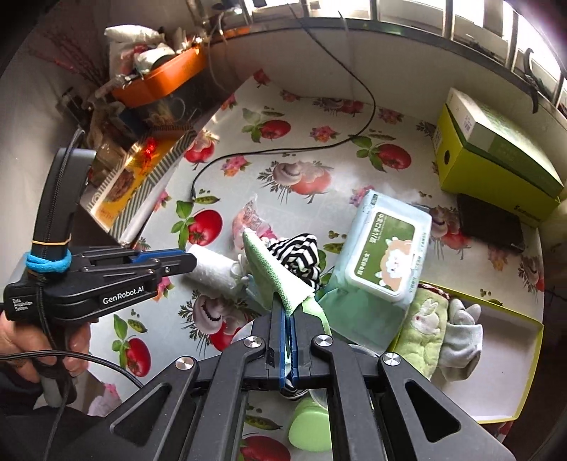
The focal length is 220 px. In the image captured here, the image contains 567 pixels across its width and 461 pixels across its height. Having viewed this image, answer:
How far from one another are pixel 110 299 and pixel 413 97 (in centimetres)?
55.3

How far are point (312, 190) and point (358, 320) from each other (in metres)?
0.21

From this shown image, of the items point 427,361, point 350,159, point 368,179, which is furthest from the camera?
point 350,159

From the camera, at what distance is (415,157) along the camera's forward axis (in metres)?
0.33

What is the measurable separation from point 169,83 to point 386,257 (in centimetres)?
55.5

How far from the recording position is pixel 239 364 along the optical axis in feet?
0.22

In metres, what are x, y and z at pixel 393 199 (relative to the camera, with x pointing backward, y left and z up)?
(-0.237, -0.134, 0.050)

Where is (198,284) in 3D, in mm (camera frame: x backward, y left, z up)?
(-300, 124, -64)

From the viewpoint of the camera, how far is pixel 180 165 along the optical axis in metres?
0.39

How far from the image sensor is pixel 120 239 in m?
0.39

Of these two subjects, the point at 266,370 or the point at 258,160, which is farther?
the point at 258,160

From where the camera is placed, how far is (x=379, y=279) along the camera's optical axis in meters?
0.19

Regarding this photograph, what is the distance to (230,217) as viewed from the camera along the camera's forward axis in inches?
13.37

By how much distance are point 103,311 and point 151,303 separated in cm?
24.5

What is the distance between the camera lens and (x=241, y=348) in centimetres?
7.6

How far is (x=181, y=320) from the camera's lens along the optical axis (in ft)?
0.92

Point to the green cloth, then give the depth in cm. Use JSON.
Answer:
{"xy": [275, 273], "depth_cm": 12.3}

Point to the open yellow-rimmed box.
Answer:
(532,358)

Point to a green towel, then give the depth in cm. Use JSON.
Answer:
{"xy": [424, 326], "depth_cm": 17.9}

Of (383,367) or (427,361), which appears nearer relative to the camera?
(383,367)
